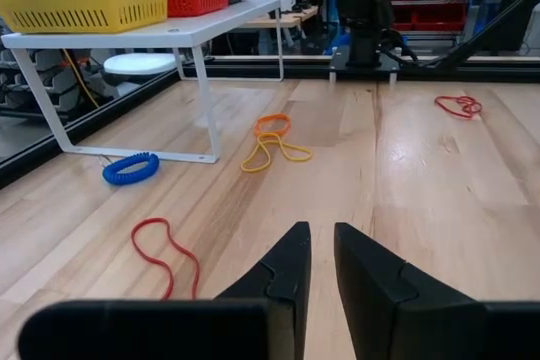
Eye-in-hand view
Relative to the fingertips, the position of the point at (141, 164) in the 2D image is higher.
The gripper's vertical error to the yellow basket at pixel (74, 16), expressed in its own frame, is 0.099 metres up.
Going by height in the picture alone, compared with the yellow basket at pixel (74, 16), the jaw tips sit lower.
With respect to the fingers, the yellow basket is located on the left.
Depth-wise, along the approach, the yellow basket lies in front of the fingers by 0.233 metres.
